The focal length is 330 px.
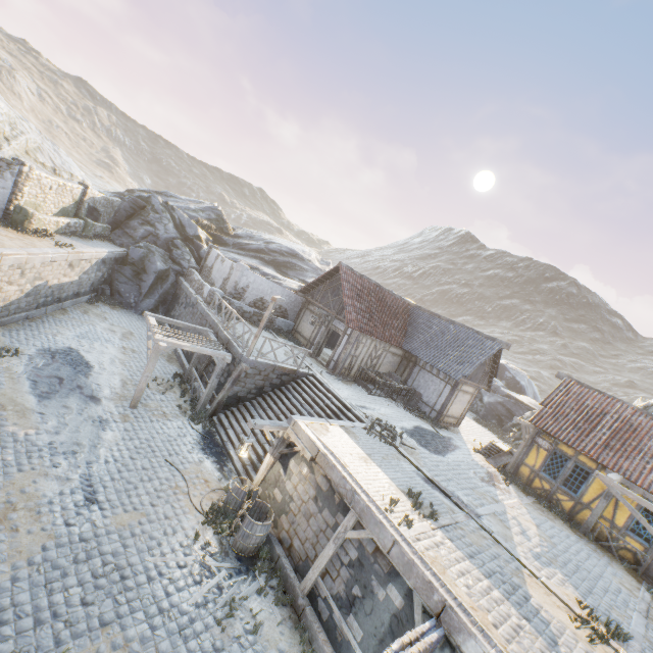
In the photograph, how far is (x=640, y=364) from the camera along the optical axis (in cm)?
7862

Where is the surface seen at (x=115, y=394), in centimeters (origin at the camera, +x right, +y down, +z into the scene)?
(-857, 276, 1328)

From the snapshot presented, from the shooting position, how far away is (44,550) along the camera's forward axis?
7051 mm

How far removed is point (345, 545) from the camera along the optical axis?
8.41 meters

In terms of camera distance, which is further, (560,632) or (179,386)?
(179,386)

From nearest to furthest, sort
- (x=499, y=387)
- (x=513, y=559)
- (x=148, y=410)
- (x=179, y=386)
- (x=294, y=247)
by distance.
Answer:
1. (x=513, y=559)
2. (x=148, y=410)
3. (x=179, y=386)
4. (x=499, y=387)
5. (x=294, y=247)

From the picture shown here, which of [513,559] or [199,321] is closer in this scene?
[513,559]

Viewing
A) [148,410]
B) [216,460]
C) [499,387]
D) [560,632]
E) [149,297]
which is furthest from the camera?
[499,387]

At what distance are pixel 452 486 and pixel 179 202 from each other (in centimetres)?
3347

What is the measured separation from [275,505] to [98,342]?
12744 millimetres

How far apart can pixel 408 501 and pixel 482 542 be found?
226 cm

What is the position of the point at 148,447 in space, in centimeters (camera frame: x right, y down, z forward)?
(-619, 421, 1136)

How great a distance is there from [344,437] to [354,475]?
242cm

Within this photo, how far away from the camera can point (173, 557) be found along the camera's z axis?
8.20m

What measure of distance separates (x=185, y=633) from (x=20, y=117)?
38.0 meters

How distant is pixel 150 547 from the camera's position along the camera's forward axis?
817cm

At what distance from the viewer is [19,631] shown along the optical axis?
575 cm

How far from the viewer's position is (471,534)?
938 cm

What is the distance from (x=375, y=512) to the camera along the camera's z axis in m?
8.02

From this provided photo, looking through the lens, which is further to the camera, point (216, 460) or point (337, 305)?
point (337, 305)

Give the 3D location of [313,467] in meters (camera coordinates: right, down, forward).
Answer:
(-0.39, 4.34, 10.02)

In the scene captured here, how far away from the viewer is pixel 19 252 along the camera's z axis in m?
13.2

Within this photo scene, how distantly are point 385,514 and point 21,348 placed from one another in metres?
15.2
